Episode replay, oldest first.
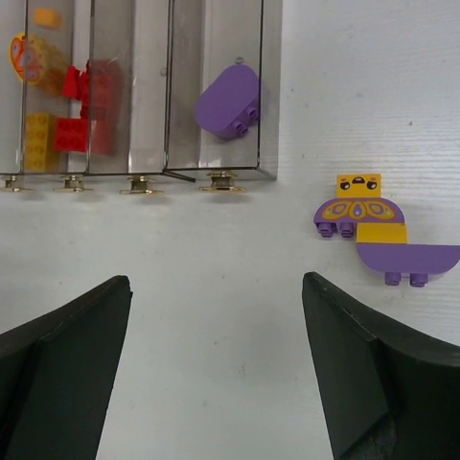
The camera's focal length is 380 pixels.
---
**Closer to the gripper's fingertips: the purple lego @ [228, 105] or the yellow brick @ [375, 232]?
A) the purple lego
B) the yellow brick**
B

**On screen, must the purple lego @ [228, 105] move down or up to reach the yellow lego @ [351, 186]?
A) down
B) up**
A

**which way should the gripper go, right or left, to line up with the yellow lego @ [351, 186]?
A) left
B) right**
B

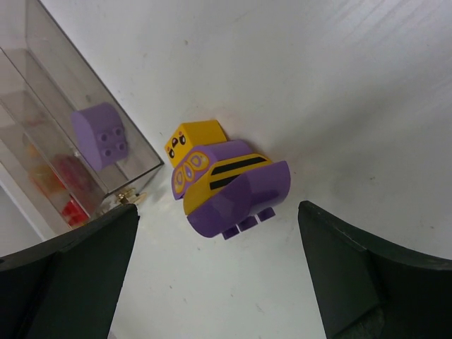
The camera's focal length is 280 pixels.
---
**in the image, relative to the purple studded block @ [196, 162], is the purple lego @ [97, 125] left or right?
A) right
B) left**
B

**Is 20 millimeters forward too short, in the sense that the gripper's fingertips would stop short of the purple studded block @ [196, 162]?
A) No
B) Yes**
B

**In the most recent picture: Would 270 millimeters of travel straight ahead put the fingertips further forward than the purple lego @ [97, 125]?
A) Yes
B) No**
A

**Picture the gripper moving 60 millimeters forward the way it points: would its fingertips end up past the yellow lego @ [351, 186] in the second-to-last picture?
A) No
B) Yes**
A

